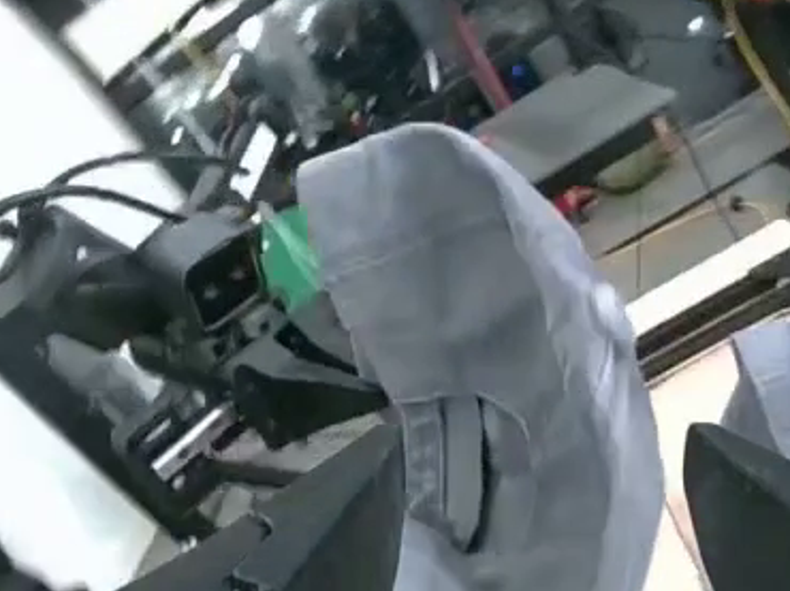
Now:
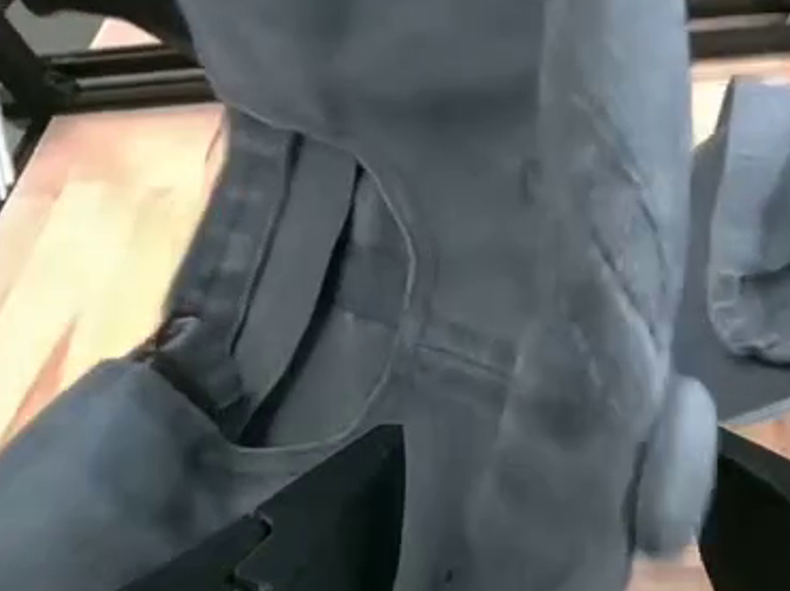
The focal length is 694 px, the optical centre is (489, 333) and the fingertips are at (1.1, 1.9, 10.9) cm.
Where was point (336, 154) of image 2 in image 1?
[464, 400]
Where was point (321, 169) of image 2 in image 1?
[459, 416]
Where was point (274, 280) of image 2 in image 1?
[453, 488]
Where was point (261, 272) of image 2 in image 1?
[445, 487]
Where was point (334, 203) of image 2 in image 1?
[472, 432]
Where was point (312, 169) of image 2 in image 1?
[455, 418]
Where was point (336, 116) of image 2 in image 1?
[458, 372]
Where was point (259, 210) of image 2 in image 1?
[433, 455]
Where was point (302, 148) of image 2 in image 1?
[445, 406]
